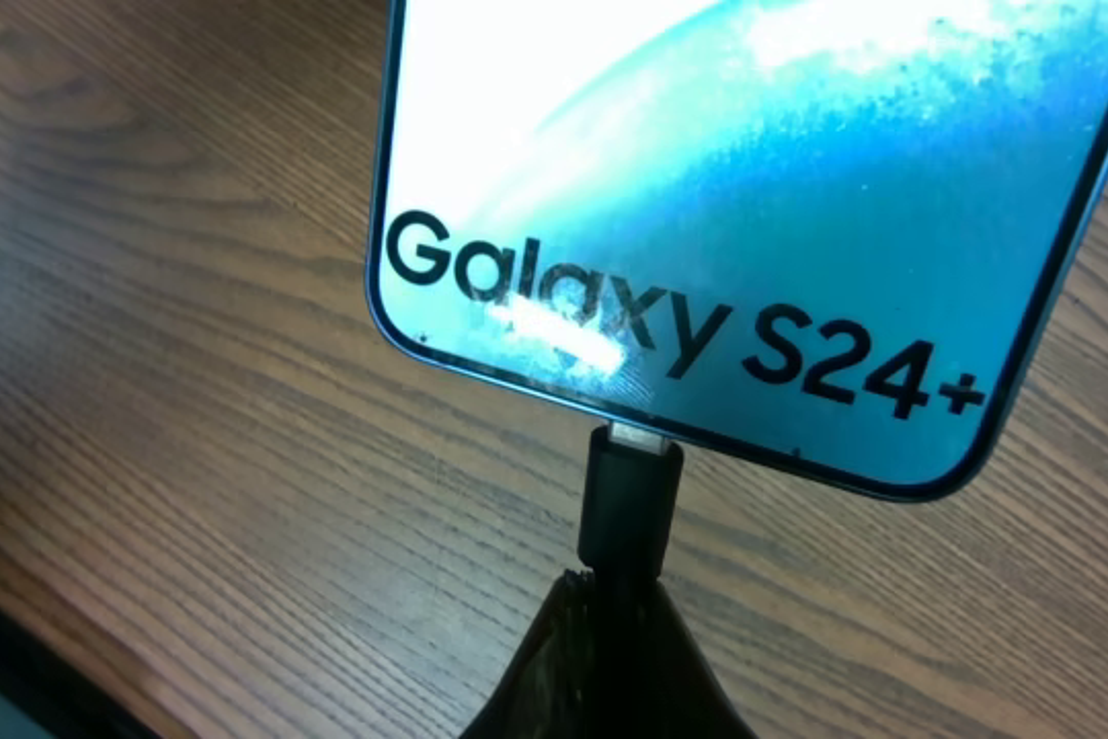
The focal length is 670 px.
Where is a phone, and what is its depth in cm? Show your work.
Position in the image: (735, 204)
Edges: (370, 250), (1074, 250)
Size in pixels = 1074 - 370 = 704 px
Actual size ≈ 7.6 cm
Distance = focal length × actual size / size in pixels = 670 × 7.6 / 704 = 7.2 cm
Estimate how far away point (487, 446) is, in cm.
24.2
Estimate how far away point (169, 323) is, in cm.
25.9
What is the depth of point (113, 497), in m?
0.264
